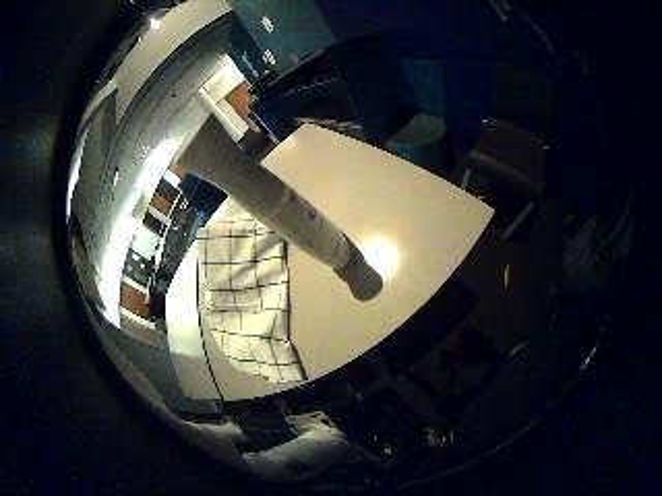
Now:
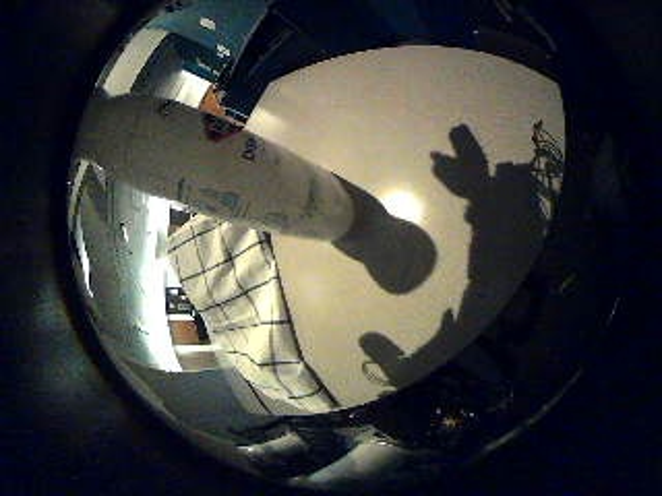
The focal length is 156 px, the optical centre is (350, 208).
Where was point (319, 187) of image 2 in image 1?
[337, 240]
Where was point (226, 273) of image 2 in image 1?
[248, 270]
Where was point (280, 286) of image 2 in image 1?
[288, 287]
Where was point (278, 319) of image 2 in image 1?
[282, 308]
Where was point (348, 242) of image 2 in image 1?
[342, 270]
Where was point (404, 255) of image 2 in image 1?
[368, 282]
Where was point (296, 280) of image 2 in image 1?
[303, 285]
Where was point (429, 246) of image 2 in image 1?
[379, 281]
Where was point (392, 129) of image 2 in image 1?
[379, 220]
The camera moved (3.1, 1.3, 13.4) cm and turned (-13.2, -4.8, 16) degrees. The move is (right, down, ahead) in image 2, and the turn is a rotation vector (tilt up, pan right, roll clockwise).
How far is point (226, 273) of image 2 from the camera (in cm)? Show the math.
Match in image 1: (248, 270)
Lens distortion: too large to triangulate
Depth by eye ≈ 17.8 cm
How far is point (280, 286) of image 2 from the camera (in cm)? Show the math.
Match in image 1: (288, 287)
Lens distortion: too large to triangulate
Depth by eye ≈ 17.8 cm
